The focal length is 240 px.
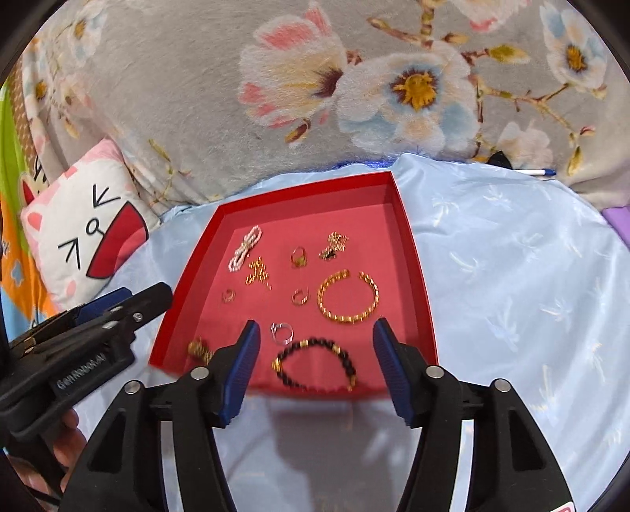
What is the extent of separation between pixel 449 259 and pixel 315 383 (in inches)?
7.25

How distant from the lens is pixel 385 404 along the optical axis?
0.16 metres

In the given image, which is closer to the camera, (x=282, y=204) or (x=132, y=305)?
(x=132, y=305)

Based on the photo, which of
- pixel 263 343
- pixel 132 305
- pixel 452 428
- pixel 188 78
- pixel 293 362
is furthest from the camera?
pixel 188 78

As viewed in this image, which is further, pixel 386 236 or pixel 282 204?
pixel 282 204

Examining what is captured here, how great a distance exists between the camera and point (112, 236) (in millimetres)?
379

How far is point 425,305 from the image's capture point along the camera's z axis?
0.16 metres

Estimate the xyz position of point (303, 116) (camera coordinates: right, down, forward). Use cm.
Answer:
(-2.0, -22.8, 32.5)

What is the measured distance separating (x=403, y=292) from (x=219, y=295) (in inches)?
8.18

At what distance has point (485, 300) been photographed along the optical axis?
19.1 centimetres

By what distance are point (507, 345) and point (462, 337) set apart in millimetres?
47

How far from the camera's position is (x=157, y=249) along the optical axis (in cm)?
38.0

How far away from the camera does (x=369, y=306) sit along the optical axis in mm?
218

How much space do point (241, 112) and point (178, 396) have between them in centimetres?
39.7

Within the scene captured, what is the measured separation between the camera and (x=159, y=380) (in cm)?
21.1

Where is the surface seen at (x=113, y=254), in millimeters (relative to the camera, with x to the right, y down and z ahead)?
(-434, -22, 385)

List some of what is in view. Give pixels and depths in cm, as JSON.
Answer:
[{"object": "red tray", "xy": [423, 315], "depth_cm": 16.7}]

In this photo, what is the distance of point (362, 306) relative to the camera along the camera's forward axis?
8.69 inches
